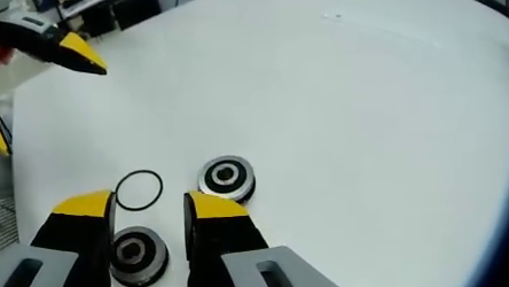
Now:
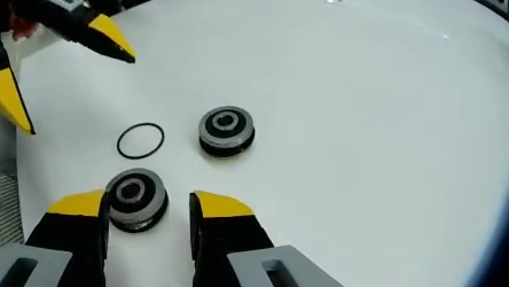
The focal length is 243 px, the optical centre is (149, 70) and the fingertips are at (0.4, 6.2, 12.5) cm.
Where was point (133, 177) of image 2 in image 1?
[133, 236]
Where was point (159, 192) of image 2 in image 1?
[160, 251]
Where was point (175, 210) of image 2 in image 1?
[176, 264]
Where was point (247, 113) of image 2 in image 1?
[246, 162]
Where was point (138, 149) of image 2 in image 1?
[136, 200]
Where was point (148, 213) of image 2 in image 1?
[150, 272]
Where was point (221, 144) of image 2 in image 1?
[223, 195]
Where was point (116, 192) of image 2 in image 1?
[116, 251]
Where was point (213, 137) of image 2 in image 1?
[214, 192]
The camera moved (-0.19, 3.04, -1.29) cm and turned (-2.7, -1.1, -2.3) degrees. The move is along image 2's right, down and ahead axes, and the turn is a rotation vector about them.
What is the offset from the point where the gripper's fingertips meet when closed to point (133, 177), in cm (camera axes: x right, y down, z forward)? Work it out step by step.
Match in image 1: (133, 236)
Lens distortion: too large to triangulate
Depth by eye ≈ 15.0 cm
Right of the camera ≈ -1.1 cm
Down from the camera ≈ 7.1 cm
Offset = (right, down, depth) − fingertips = (-1.1, 7.1, 15.0) − (0.4, 6.2, 12.5) = (-1.5, 0.9, 2.5) cm
Between the fingers? no
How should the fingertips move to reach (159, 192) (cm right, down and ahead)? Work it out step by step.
Match in image 1: (160, 251)
Lens distortion: too large to triangulate
Depth by eye ≈ 13.7 cm
Right of the camera ≈ 0.6 cm
Down from the camera ≈ 7.5 cm
Offset = (right, down, depth) − fingertips = (0.6, 7.5, 13.7) − (0.4, 6.2, 12.5) = (0.2, 1.3, 1.2) cm
Between the fingers? maybe
